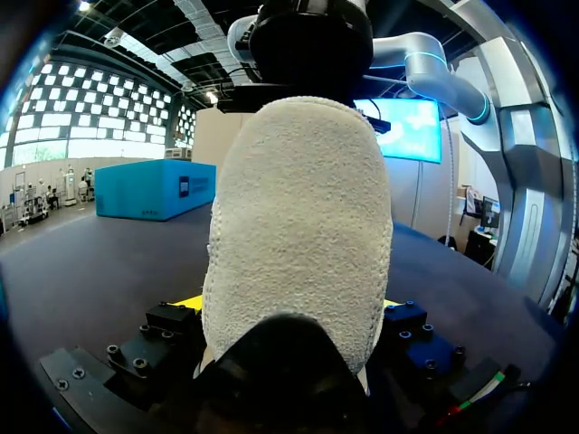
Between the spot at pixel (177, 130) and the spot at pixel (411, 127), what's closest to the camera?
The spot at pixel (411, 127)
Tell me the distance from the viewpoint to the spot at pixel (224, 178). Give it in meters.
0.061 meters
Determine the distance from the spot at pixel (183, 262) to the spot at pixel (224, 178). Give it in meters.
0.190 meters
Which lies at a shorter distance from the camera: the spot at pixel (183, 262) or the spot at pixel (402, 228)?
The spot at pixel (183, 262)
